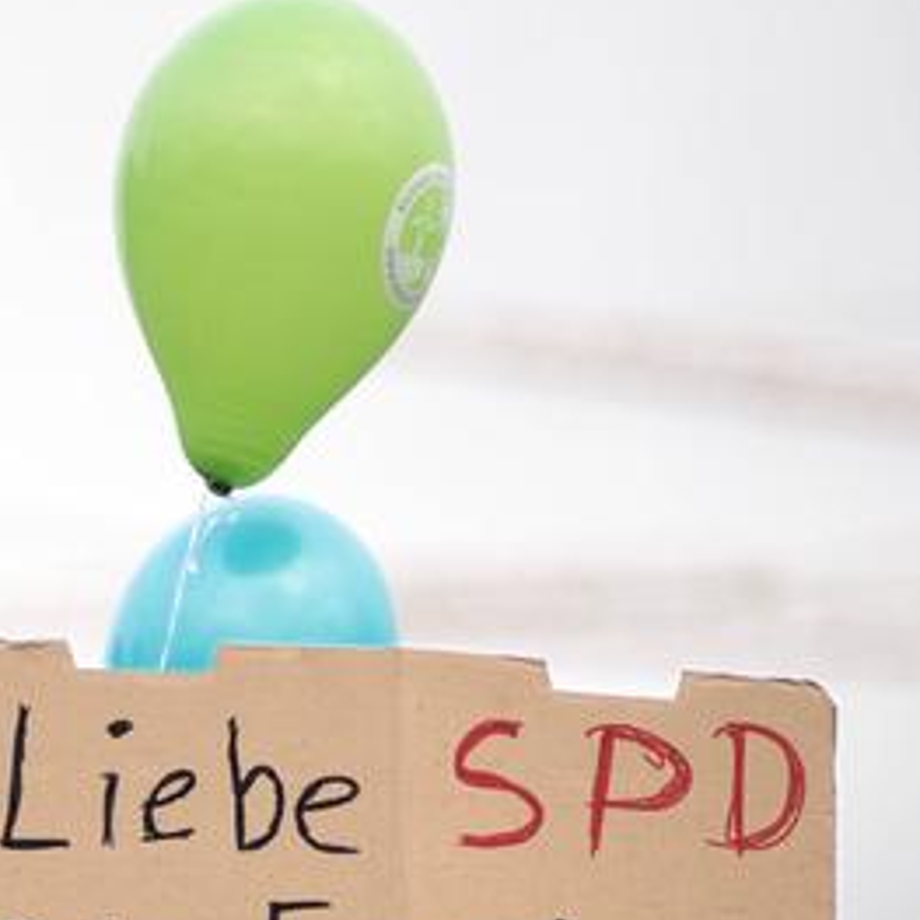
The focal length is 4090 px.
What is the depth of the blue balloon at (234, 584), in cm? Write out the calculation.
Edge pixels: (106, 642), (394, 606)
Actual span ≈ 34.8 cm
Span in the image = √((394 − 106)² + (642 − 606)²) = 290 px
Depth = focal length × actual span ÷ span in the image = 4090 × 34.8 ÷ 290 = 490.8 cm
